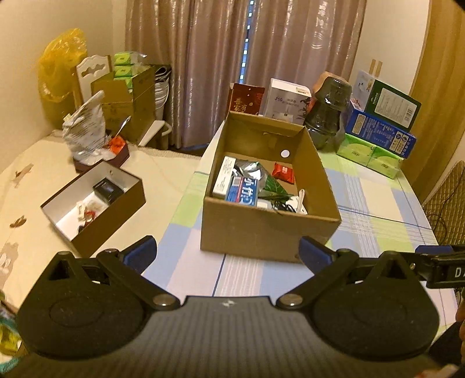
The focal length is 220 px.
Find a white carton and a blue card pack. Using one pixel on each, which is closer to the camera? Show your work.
White carton: pixel (288, 100), depth: about 63.8 cm
Blue card pack: pixel (243, 190), depth: about 38.2 cm
Compare the depths: 38.2 < 63.8
Closer: blue card pack
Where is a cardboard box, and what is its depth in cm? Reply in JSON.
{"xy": [233, 228], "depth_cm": 32.6}
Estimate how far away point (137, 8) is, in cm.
123.0
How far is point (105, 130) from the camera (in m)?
1.047
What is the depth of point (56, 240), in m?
0.579
